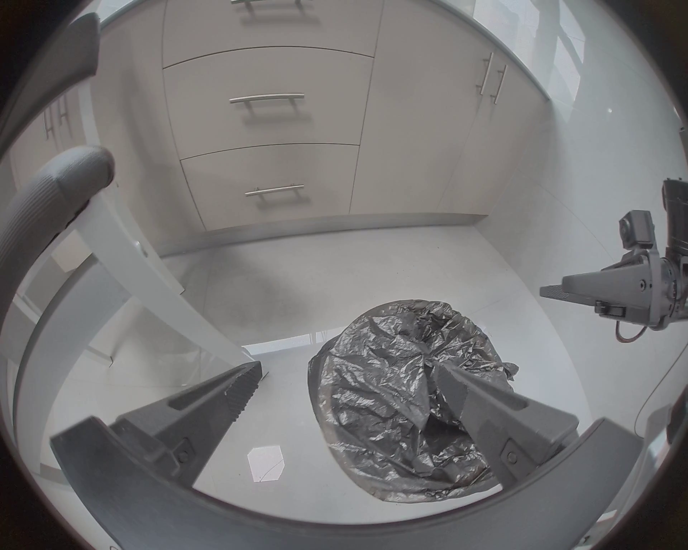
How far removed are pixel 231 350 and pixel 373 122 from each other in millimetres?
566

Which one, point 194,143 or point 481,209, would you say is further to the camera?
point 481,209

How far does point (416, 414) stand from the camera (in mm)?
132

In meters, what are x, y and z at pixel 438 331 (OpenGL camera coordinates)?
(0.129, -0.074, -0.229)

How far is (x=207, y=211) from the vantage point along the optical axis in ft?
1.42

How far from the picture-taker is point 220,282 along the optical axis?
19.72 inches

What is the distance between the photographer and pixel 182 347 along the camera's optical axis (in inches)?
14.22

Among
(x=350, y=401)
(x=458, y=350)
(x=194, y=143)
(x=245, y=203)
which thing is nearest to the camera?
(x=350, y=401)

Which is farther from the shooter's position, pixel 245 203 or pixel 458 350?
pixel 245 203

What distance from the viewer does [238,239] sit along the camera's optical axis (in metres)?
0.60

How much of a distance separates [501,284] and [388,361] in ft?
2.65

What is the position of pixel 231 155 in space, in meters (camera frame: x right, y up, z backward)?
(-0.264, 0.287, -0.347)

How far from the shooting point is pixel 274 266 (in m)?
0.56

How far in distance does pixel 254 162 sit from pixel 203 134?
0.14 m

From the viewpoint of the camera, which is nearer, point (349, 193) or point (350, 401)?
point (350, 401)

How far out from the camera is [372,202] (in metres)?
0.58

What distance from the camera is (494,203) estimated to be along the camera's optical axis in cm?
73.8

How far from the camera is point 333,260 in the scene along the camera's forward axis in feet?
2.00

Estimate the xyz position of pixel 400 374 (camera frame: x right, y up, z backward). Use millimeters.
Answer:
(54, -92, -158)

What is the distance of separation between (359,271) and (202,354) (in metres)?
0.50

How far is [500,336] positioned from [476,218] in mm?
700

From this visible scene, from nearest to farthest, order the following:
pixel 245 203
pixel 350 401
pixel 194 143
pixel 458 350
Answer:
pixel 350 401, pixel 458 350, pixel 194 143, pixel 245 203

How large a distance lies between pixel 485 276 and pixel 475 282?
8.9 centimetres
